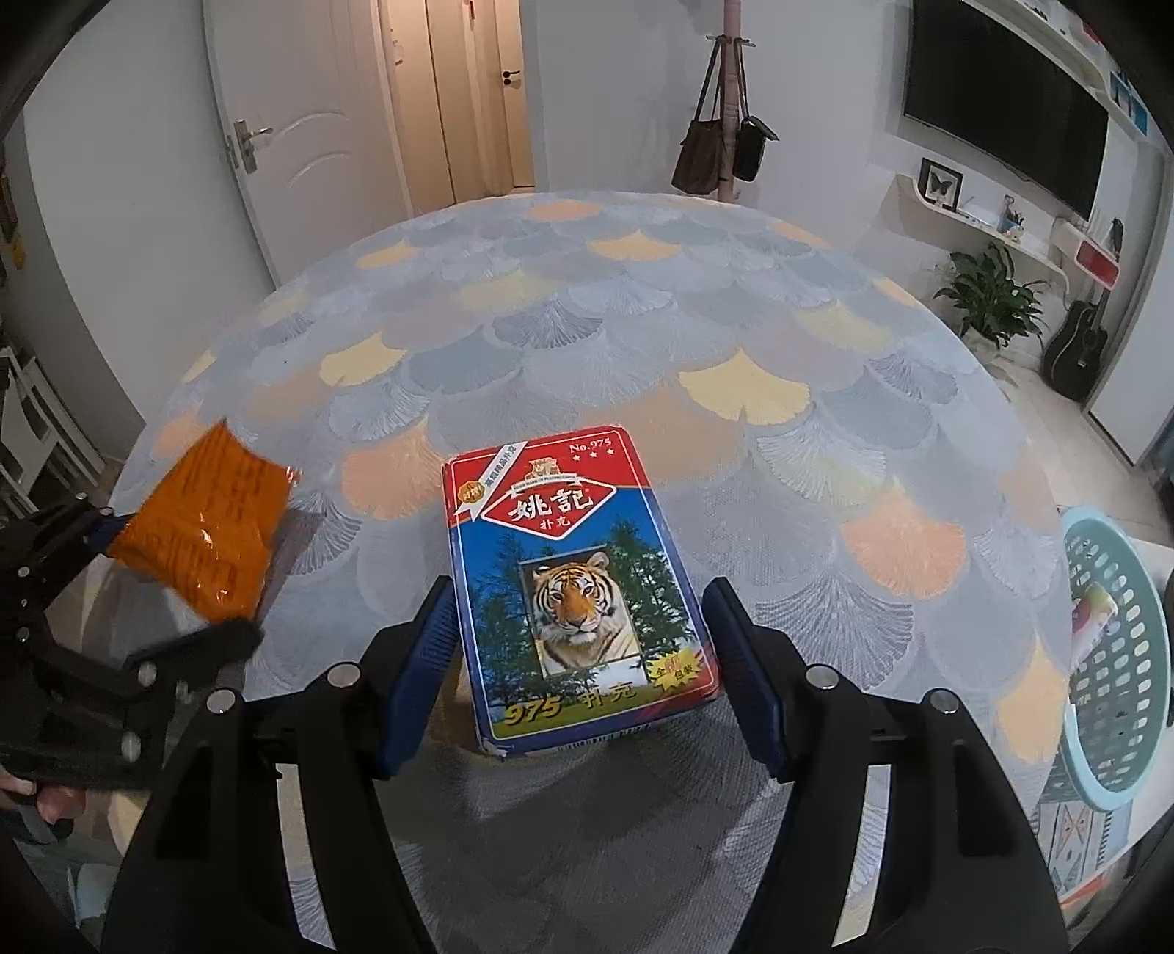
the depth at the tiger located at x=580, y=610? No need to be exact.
About 0.10 m.

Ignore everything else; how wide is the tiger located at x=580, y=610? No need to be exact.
About 0.02 m.

